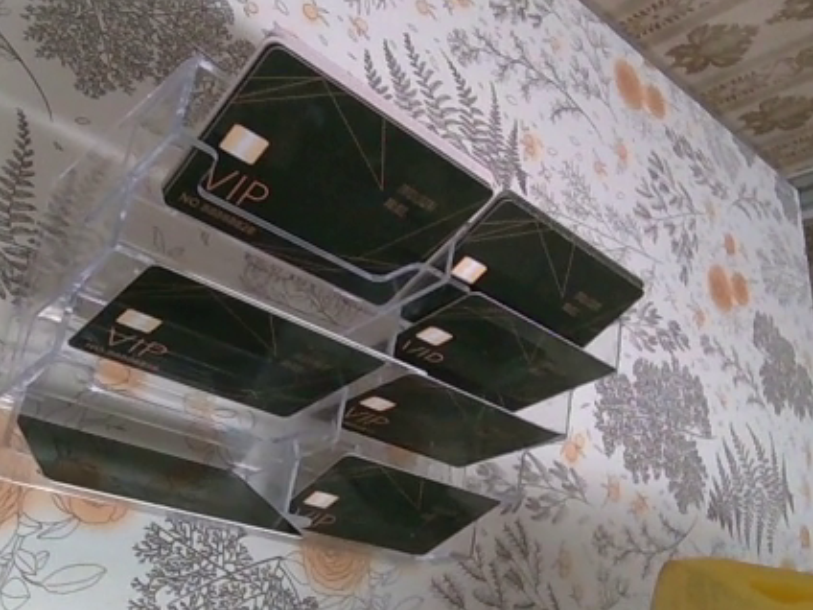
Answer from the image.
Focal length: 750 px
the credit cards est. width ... 2.1 inches
